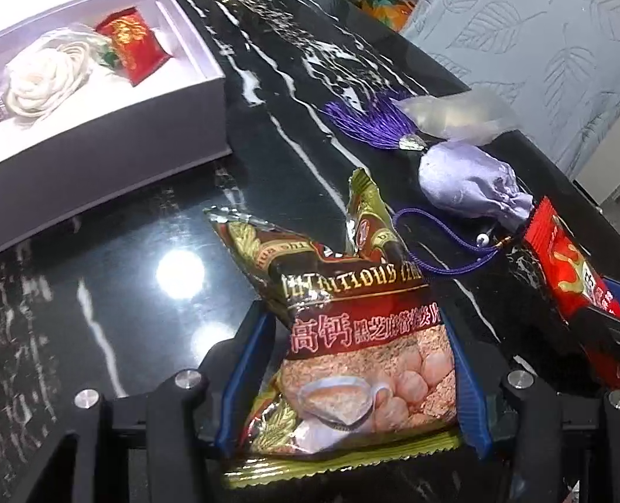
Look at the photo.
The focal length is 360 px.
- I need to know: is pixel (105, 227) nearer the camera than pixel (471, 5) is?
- Yes.
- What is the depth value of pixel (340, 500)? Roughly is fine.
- Seen from the camera, pixel (340, 500) lies at a depth of 5 in.
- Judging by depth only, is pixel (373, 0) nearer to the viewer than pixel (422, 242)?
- No.
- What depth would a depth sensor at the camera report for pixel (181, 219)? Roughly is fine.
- The distance between the lens and pixel (181, 219) is 8 in.
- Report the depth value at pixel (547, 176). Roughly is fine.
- Judging by eye, pixel (547, 176) is 10 in from the camera.
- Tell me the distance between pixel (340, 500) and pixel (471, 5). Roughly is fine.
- Measured point to point, pixel (340, 500) and pixel (471, 5) are 26 in apart.
